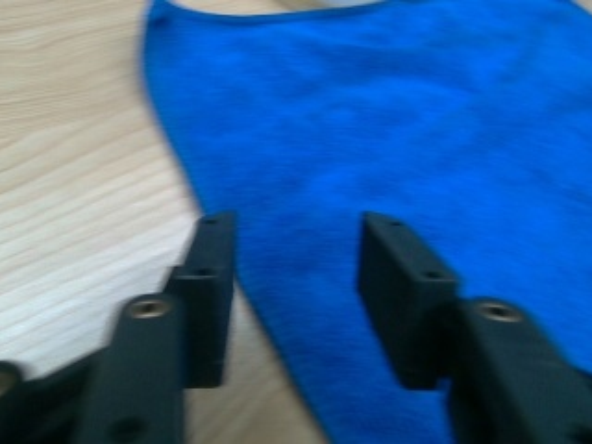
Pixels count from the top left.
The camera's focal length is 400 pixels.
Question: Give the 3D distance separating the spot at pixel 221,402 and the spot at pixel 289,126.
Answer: About 0.109 m, straight-line.

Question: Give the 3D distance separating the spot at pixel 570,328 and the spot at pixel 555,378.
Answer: About 0.114 m, straight-line.

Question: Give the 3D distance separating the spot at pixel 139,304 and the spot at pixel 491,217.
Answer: About 0.147 m, straight-line.

